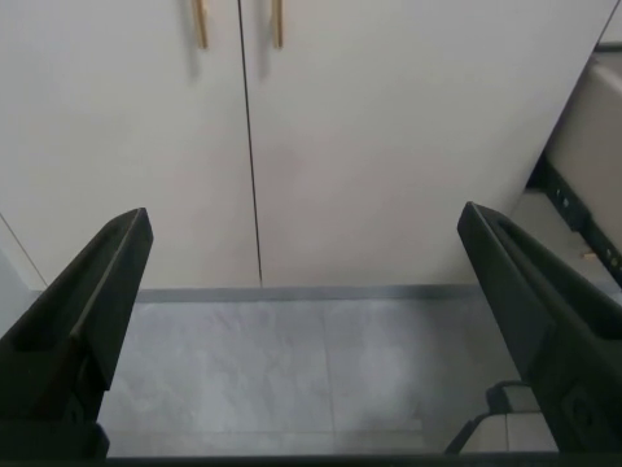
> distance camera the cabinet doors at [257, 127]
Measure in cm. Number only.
54.1
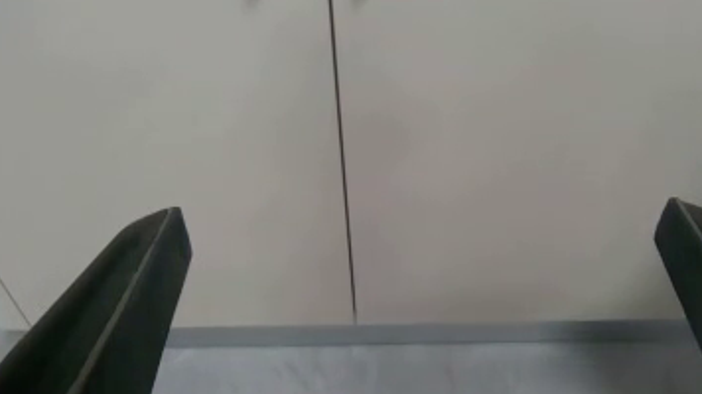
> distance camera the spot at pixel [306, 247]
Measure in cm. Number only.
67.8
